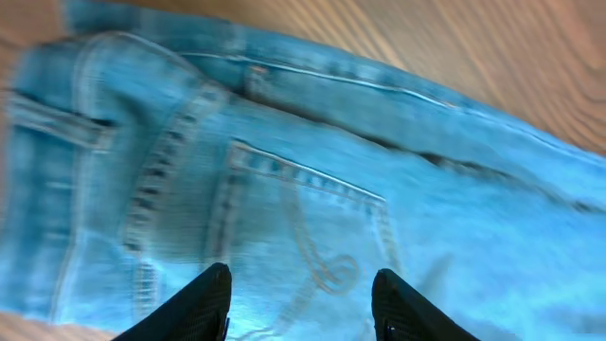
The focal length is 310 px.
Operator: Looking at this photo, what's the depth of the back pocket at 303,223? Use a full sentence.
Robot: The distance from the camera to the back pocket at 303,223 is 22.7 cm.
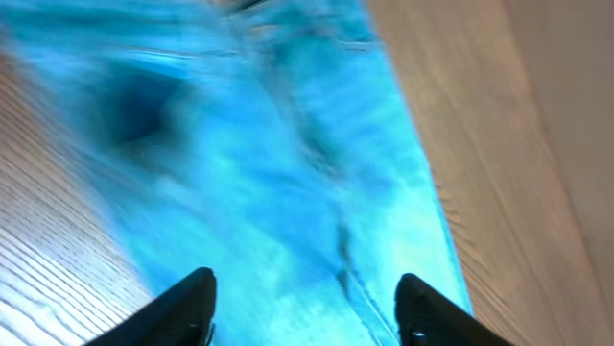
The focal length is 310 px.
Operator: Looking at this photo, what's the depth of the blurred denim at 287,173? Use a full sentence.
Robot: The distance from the camera to the blurred denim at 287,173 is 37.7 cm.
